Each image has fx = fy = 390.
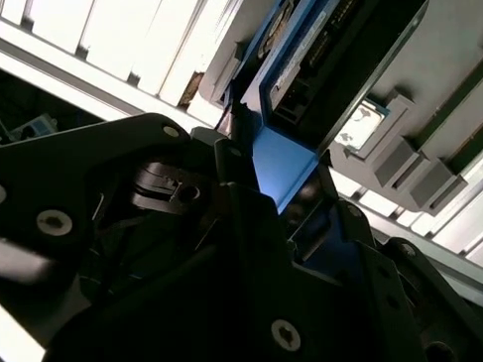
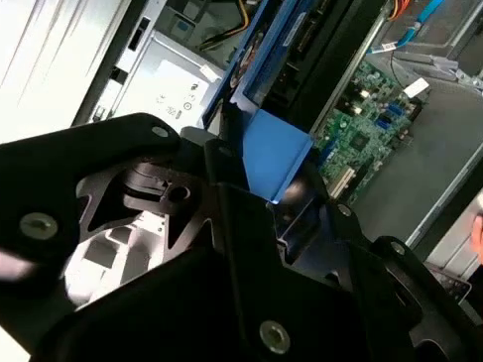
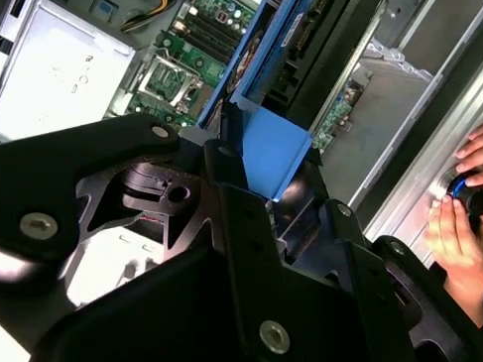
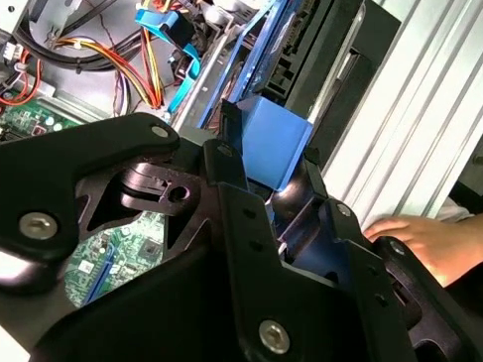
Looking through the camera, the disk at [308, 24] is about 5.7 inches away.
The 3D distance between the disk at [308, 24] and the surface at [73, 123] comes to 12.1 inches.
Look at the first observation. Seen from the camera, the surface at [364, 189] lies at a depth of 12.7 inches.
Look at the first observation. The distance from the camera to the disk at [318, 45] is 4.7 inches.
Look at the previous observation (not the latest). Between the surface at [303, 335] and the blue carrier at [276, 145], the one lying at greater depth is the blue carrier at [276, 145].
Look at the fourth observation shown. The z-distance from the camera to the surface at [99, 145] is 3.5 inches.
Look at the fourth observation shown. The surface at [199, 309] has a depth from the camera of 2.9 inches.
